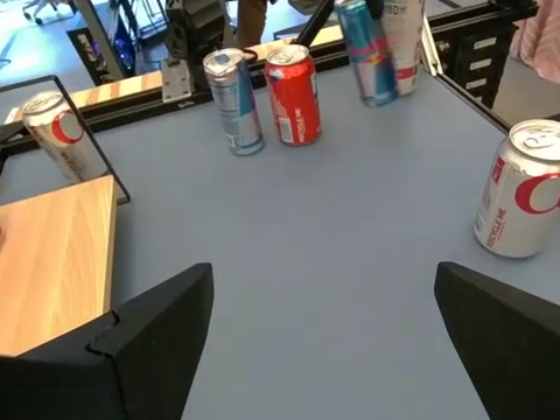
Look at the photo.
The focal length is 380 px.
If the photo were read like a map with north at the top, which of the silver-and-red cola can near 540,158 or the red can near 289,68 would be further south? the silver-and-red cola can
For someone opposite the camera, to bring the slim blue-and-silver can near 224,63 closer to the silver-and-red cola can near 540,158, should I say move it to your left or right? left
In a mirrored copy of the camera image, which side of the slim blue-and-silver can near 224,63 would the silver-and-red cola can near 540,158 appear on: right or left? left
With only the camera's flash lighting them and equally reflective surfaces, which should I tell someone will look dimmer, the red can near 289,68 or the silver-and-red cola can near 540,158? the red can
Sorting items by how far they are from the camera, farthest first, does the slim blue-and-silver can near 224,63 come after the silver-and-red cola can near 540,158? no
